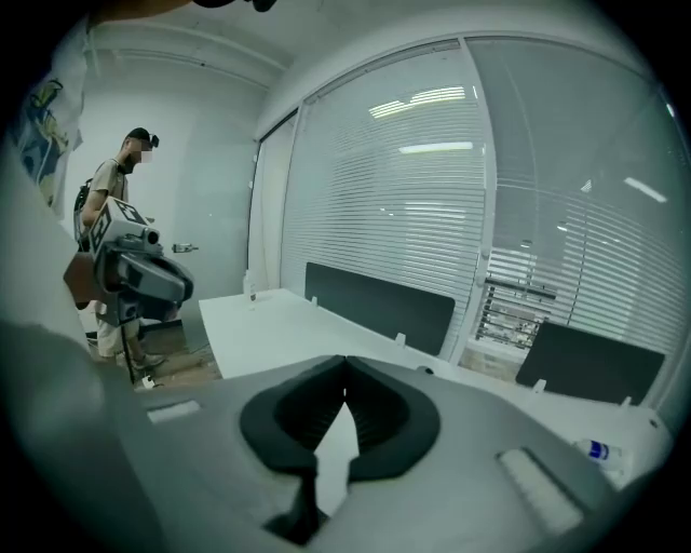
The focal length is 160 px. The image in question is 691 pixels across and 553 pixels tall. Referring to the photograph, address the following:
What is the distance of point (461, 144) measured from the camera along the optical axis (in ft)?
1.419

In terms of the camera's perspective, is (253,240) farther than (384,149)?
Yes

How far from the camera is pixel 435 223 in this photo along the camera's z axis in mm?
536

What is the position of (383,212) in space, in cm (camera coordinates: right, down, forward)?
(15.9, -26.8, 66.3)

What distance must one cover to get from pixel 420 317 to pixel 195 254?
2068 mm

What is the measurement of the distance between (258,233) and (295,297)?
0.971 metres

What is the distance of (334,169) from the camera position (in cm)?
82.3

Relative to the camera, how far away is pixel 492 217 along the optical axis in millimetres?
401

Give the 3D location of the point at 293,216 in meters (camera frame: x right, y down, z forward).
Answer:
(-0.379, -0.411, 1.081)

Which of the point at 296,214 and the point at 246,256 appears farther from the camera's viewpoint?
the point at 246,256

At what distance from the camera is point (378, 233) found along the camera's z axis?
68.5 cm

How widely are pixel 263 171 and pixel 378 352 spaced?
1947 mm

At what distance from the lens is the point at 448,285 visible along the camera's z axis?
519 millimetres

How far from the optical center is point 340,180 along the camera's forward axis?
0.798 metres

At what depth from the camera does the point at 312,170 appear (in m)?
0.936

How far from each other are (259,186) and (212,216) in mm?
619

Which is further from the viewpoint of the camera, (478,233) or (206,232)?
(206,232)

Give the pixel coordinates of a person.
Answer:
(109, 177)
